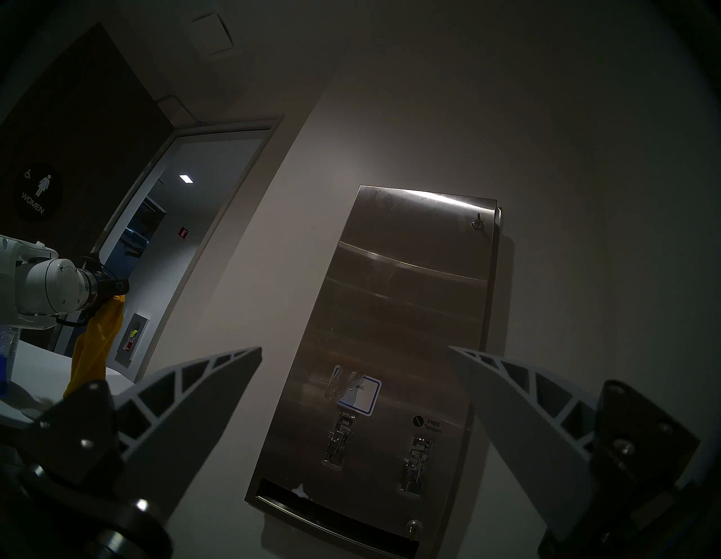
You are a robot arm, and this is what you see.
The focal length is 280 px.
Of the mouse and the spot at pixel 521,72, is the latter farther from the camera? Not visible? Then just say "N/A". N/A
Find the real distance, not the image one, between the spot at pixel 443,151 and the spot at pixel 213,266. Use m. 0.925
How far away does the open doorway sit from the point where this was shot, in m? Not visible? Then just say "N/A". 3.497
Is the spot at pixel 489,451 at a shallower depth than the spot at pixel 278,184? Yes
